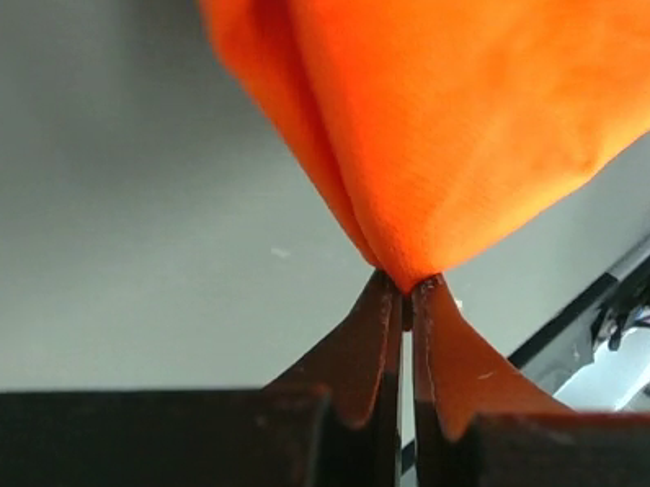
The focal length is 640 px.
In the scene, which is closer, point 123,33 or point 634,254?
point 123,33

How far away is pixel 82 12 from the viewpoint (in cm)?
11.8

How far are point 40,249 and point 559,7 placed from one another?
13.0 cm

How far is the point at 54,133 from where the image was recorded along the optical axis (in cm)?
12.9

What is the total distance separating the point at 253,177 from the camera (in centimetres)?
17.1

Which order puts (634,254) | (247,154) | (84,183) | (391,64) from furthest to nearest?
(634,254) → (247,154) → (84,183) → (391,64)

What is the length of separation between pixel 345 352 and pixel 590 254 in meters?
0.377

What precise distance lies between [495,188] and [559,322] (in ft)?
1.247

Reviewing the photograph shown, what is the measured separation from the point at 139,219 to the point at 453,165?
0.247ft

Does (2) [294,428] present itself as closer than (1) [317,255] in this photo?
Yes

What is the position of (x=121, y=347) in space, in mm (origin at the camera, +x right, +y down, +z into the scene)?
(-53, 27, 178)

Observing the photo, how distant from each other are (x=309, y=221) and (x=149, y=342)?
2.22 inches

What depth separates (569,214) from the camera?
1.150ft

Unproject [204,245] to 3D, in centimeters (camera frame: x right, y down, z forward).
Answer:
(-3.1, 0.0, 17.5)

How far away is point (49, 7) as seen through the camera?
11.4cm

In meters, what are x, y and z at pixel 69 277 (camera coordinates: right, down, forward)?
(-0.057, 0.007, 0.153)

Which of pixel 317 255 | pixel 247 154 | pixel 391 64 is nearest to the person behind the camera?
pixel 391 64

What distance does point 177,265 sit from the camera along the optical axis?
0.173 metres

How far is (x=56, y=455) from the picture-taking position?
0.115 feet

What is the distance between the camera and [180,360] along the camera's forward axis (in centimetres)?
19.9

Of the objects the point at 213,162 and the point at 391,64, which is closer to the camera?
the point at 391,64

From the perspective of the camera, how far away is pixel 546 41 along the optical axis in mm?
145
